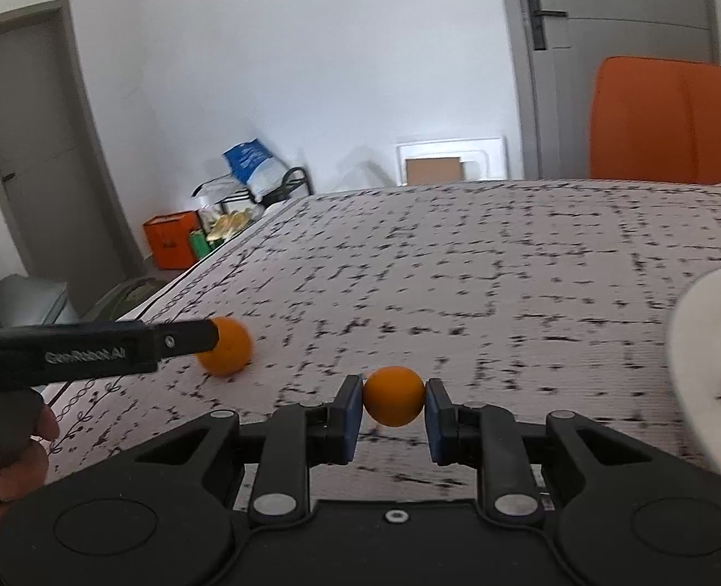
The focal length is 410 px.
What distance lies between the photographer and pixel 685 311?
162 mm

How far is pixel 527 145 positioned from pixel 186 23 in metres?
1.820

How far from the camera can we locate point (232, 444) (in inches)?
3.30

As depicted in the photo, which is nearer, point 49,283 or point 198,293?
point 198,293

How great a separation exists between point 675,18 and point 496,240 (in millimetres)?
1570

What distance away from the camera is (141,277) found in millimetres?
2519

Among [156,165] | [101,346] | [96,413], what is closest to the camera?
[101,346]

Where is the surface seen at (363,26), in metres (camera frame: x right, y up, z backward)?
(-0.010, 1.113, -1.469)

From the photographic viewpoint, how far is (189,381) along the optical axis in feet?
0.879

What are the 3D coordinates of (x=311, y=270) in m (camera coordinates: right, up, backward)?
(-0.044, 0.020, -0.367)

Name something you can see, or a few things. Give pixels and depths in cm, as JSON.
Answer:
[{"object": "white plate", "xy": [686, 332], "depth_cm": 15.3}]

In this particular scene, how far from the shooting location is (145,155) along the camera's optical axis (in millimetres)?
2252

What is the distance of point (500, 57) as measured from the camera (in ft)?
4.400

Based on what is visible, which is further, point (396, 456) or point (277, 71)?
point (277, 71)

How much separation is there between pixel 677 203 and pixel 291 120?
1.802 meters

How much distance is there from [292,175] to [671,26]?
1.842 meters

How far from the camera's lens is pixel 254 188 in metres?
1.818

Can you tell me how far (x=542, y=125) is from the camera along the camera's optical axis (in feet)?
4.664
